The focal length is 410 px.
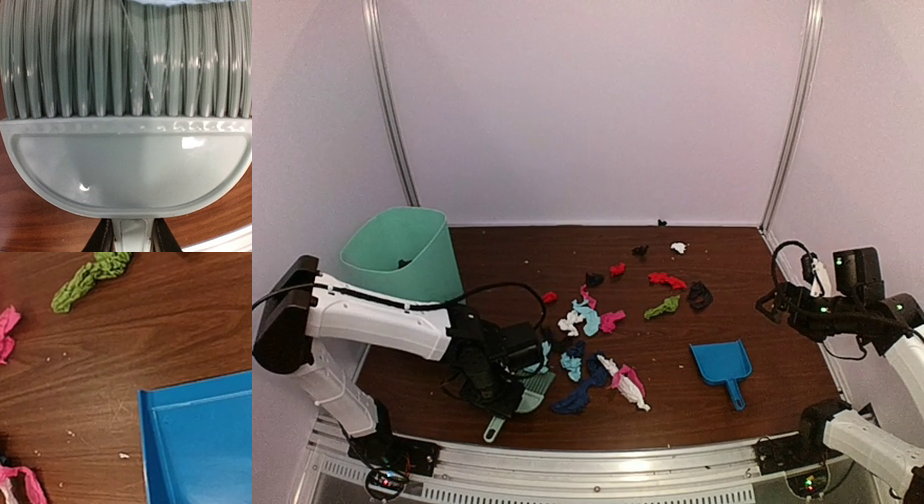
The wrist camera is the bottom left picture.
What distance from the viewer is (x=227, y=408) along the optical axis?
0.914ft

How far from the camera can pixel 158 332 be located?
0.32 m

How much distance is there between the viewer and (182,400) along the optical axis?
298 mm

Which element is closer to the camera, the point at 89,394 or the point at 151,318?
the point at 151,318

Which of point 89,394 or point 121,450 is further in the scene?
point 89,394

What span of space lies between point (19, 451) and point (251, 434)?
0.24 meters

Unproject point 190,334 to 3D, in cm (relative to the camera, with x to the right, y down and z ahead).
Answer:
(4.9, -3.3, 30.4)

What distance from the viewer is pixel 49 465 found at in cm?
37.5

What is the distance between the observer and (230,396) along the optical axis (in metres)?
0.28

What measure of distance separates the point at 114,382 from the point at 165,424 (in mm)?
62

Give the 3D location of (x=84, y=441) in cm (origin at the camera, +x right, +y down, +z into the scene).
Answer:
(-3.7, 5.5, 35.3)

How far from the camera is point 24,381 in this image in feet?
1.33

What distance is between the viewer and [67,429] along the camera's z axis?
1.200 feet

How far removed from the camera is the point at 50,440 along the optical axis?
1.236 feet

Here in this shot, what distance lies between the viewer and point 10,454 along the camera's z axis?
16.07 inches

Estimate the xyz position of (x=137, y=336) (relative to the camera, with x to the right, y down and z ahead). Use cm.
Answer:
(1.0, -3.4, 33.3)

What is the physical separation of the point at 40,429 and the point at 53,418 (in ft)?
0.07

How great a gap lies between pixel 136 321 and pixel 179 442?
0.347ft

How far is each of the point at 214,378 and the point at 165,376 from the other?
0.04 m

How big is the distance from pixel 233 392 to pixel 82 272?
166mm
